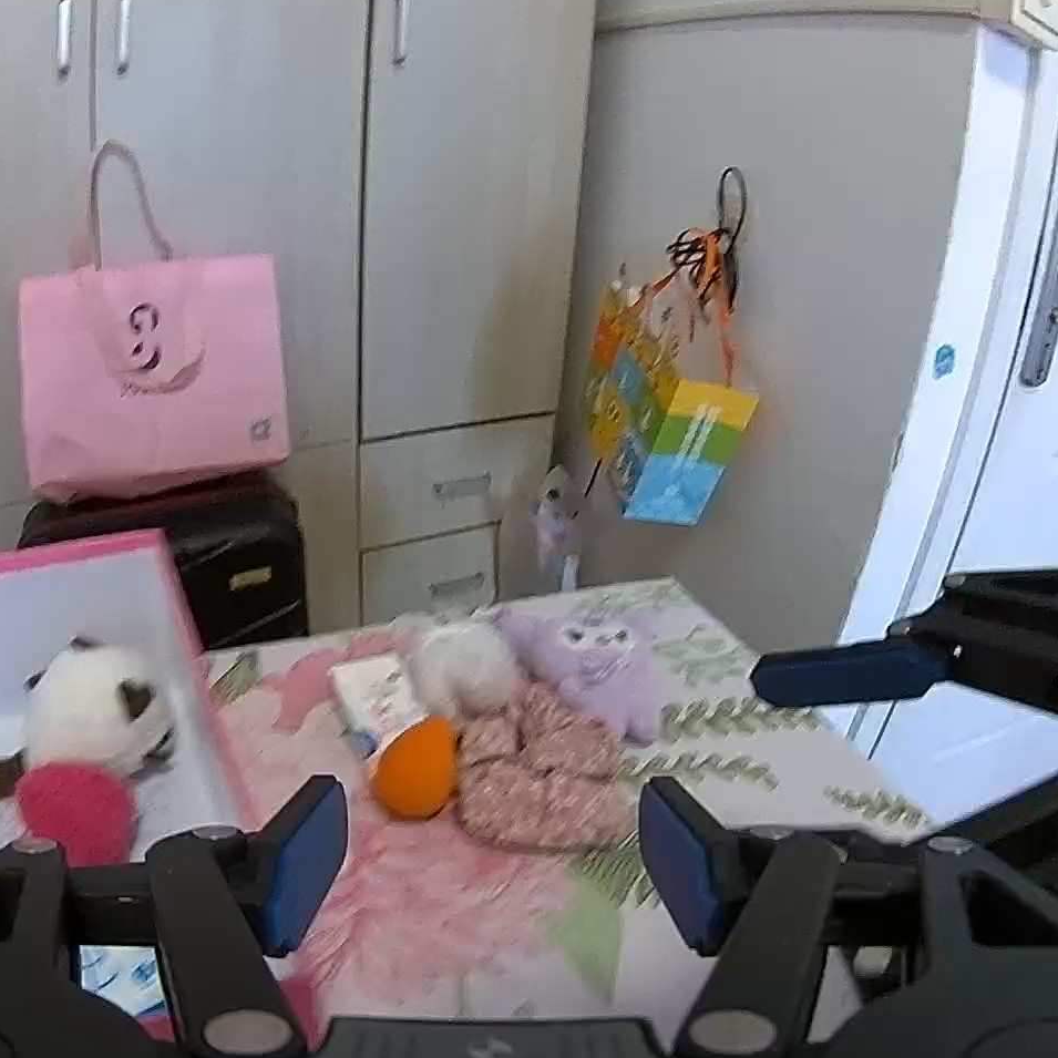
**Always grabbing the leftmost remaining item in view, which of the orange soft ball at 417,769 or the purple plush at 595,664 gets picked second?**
the purple plush

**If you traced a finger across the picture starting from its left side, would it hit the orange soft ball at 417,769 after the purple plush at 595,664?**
no

